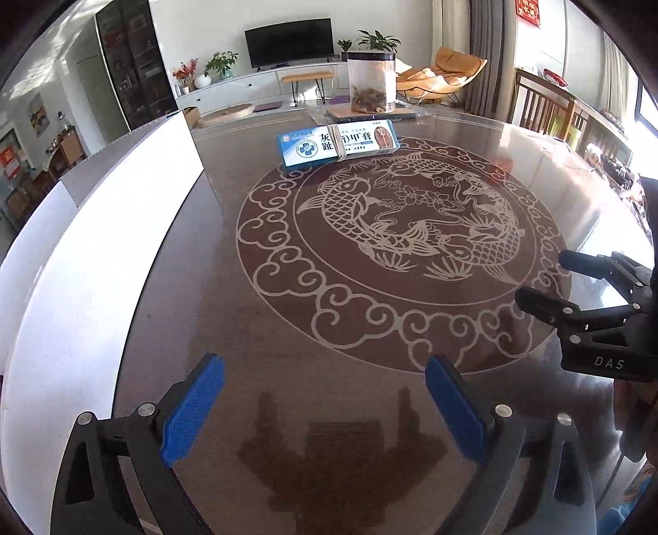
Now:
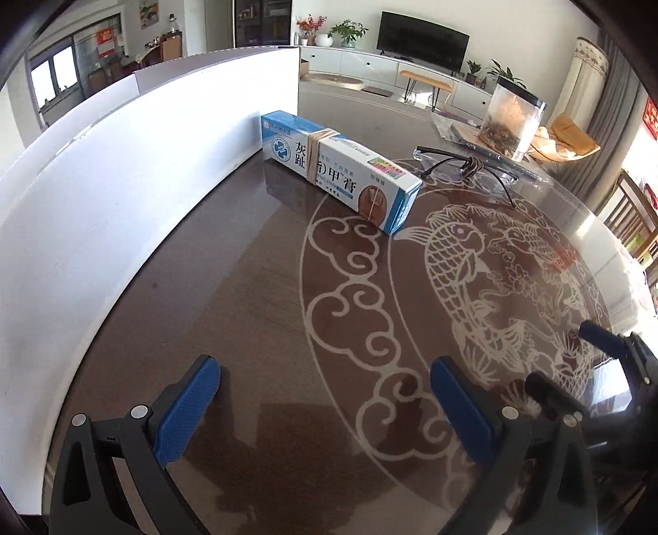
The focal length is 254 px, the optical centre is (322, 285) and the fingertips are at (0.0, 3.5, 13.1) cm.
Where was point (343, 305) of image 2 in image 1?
[275, 266]
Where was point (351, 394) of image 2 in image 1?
[302, 316]
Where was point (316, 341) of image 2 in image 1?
[266, 294]
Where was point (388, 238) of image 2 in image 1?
[292, 215]
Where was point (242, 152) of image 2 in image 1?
[173, 207]
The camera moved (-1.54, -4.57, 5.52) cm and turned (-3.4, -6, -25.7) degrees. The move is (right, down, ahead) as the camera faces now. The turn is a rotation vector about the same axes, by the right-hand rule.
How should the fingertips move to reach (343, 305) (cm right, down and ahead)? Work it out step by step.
Same point in image 1: (275, 266)
Lens distortion: small
Corrected for the turn = (275, 266) rotated by (3.4, 6, 25.7) degrees = (317, 239)
Parallax in y = 239 - 305 = -66 px
Pixels from centre = 239 - 285 = -46 px
Depth = (focal length * move down - pixels from centre * move ahead) / parallax = (254 * (-4.57) - (-46) * 5.52) / (-66) = (-1160.78 - (-253.92)) / (-66) = -906.86 / (-66) = 13.7 cm
Right of the camera = (x - centre x) * depth / focal length = (343 - 322) * 13.7 / 254 = 1.1 cm
Down from the camera = (y - centre y) * depth / focal length = (305 - 285) * 13.7 / 254 = 1.1 cm
From the fingertips = (right, down, depth) - fingertips = (1.1, 1.1, 13.7) - (0.0, 3.5, 13.1) = (1.1, -2.4, 0.6) cm
Between the fingers? no
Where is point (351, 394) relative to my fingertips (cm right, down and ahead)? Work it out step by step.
Same point in image 1: (302, 316)
Lens distortion: too large to triangulate
Depth ≈ 11.3 cm
Right of the camera ≈ 1.4 cm
Down from the camera ≈ 5.2 cm
From the fingertips = (right, down, depth) - fingertips = (1.4, 5.2, 11.3) - (0.0, 3.5, 13.1) = (1.4, 1.7, -1.8) cm
Between the fingers? maybe
